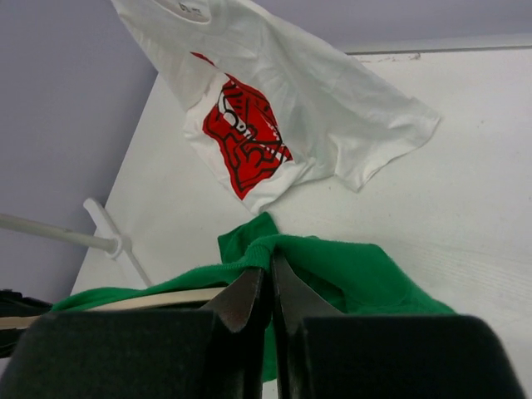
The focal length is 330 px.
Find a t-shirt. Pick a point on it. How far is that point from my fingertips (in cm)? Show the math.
Where the fingertips would meet: at (269, 244), depth ≈ 14.9 cm
T-shirt: at (285, 110), depth ≈ 42.6 cm
Ahead = object depth − fingertip depth = 42.6 − 14.9 = 27.7 cm
Right of the fingertips ≈ 1.8 cm
Down from the fingertips ≈ -14.1 cm
Distance = √(ahead² + right² + down²) = √(27.7² + 1.8² + (-14.1)²) = 31.1 cm
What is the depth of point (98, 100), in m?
0.81
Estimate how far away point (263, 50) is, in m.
0.37
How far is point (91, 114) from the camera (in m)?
0.80
